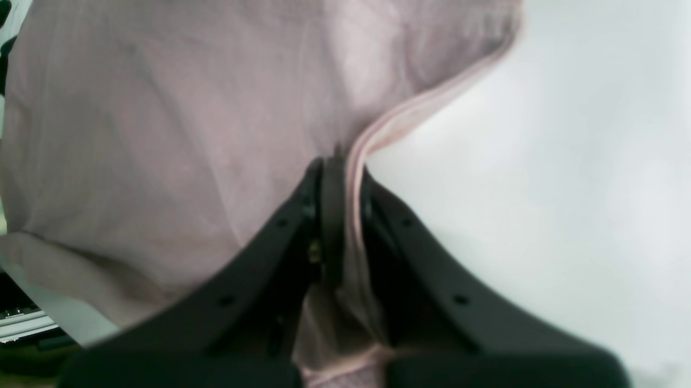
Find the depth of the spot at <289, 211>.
0.09 metres
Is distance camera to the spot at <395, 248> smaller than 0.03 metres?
no
